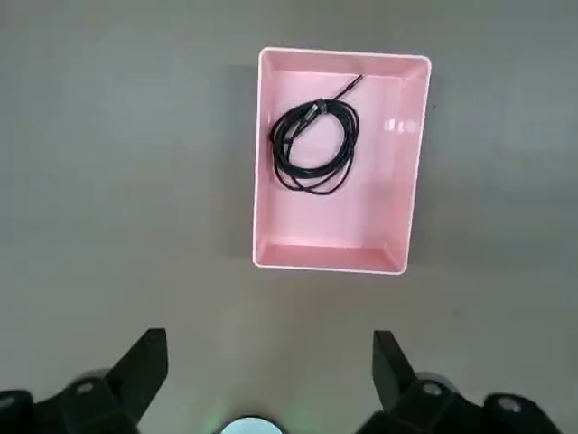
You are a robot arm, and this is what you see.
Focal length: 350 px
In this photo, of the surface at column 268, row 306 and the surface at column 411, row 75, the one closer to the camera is the surface at column 411, row 75.
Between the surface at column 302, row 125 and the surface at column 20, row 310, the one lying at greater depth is the surface at column 20, row 310.
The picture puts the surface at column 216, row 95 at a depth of 592 millimetres.
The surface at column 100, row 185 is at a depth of 628 millimetres.
